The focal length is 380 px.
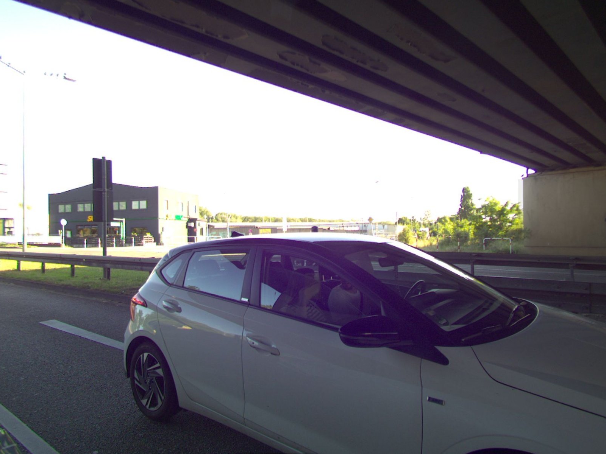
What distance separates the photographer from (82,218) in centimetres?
4944

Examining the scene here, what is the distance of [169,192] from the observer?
4906cm

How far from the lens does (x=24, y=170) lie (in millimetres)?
18285

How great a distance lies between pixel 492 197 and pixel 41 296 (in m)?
51.4

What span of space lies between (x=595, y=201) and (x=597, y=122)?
351 inches

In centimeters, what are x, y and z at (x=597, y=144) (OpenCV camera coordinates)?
(1386, -379, 1883)

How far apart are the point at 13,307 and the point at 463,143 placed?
16.0 m

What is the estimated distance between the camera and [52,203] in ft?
166

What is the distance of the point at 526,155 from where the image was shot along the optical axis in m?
18.6

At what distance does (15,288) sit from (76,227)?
45.5 m

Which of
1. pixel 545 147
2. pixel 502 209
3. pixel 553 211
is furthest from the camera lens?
pixel 502 209

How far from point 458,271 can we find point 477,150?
1620cm

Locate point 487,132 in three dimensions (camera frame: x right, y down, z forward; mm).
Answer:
(6801, -3395, 14482)

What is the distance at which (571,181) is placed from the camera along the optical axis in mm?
21151

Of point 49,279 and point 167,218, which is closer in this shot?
point 49,279

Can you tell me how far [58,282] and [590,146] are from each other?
68.6 feet

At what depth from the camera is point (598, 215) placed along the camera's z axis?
804 inches

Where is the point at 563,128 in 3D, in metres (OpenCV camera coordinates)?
(9.22, -3.43, 14.11)

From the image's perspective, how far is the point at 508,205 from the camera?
50433 mm

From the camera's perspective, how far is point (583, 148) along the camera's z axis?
694 inches

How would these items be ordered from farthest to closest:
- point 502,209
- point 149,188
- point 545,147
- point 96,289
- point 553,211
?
point 502,209
point 149,188
point 553,211
point 545,147
point 96,289

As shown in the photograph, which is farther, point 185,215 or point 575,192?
point 185,215

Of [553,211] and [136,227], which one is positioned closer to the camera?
[553,211]
